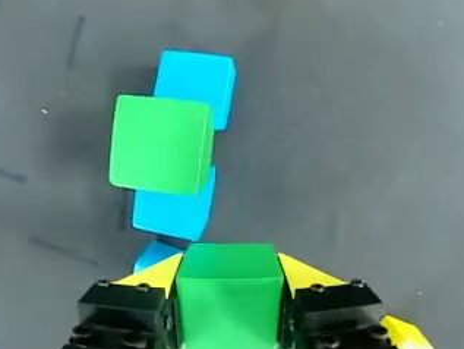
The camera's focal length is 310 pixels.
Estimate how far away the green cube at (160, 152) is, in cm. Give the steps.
Actual size ≈ 2.9 cm
Edge pixels: (157, 190), (166, 98)
Apparent size = sqrt((166 - 157)^2 + (190 - 98)^2) = 92 px
Depth = focal length * actual size / apparent size = 310 * 2.9 / 92 = 9.8 cm
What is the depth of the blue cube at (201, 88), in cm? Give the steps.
Actual size ≈ 3.2 cm
Edge pixels: (155, 81), (232, 94)
Apparent size = sqrt((232 - 155)^2 + (94 - 81)^2) = 78 px
Depth = focal length * actual size / apparent size = 310 * 3.2 / 78 = 12.7 cm
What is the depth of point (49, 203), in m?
0.158
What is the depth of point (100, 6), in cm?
15.4
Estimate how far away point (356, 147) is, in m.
0.150
